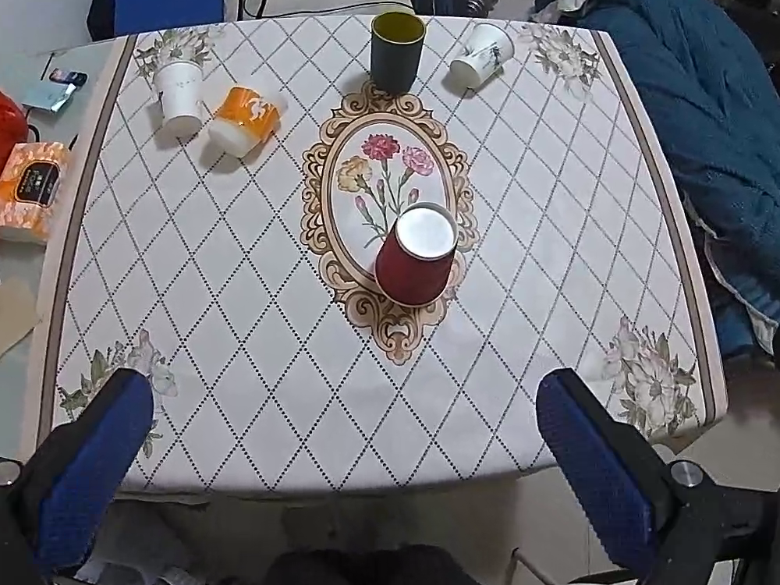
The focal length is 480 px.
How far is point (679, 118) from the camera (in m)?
1.111
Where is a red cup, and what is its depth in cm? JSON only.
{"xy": [418, 249], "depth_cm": 43.0}
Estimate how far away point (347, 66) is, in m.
0.670
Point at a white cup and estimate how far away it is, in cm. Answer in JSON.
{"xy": [487, 46], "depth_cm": 61.4}
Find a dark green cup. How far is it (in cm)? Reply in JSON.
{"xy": [397, 42], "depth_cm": 55.6}
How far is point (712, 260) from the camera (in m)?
1.045
